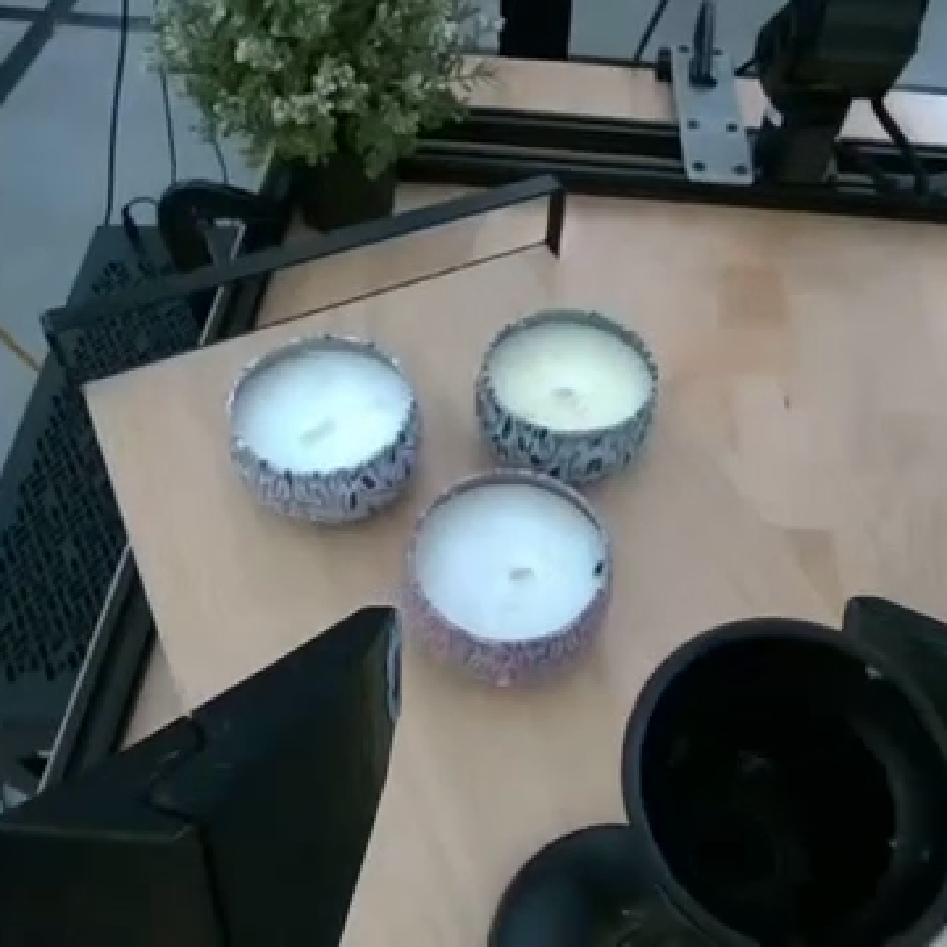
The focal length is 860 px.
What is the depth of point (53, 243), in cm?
180.8
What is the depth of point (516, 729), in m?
0.250
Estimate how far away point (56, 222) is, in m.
1.847
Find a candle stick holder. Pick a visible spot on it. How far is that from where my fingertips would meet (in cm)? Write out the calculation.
Where the fingertips would meet: pixel (614, 631), depth ≈ 11.0 cm
Candle stick holder: pixel (322, 406), depth ≈ 27.4 cm
Forward = object depth - fingertip depth = 27.4 - 11.0 = 16.4 cm
Right of the fingertips ≈ -7.9 cm
Down from the fingertips ≈ -4.4 cm
Distance = √(forward² + right² + down²) = √(16.4² + (-7.9)² + (-4.4)²) = 18.7 cm
